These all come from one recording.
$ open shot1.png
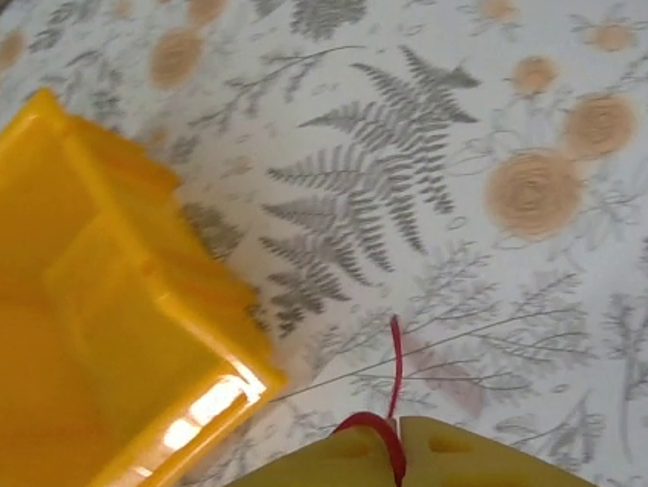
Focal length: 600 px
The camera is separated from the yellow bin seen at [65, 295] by 37.0 cm.
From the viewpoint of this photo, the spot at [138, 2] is 40.4 cm away.
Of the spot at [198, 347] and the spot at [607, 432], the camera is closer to the spot at [607, 432].
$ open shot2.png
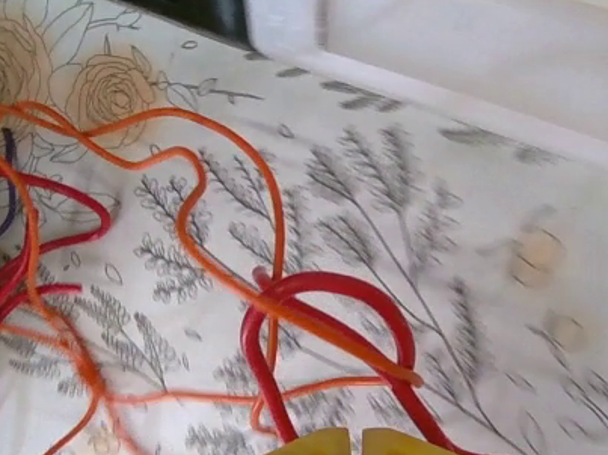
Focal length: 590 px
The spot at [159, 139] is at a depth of 16.4 cm.
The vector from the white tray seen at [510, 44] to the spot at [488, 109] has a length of 1.3 cm.
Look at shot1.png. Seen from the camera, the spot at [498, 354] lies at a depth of 25.1 cm.
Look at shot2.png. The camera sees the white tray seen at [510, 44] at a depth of 9.5 cm.
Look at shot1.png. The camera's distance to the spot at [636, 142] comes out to 24.1 cm.
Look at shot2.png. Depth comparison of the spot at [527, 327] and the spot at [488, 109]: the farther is the spot at [527, 327].
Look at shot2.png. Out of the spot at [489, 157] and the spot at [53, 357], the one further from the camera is the spot at [53, 357].
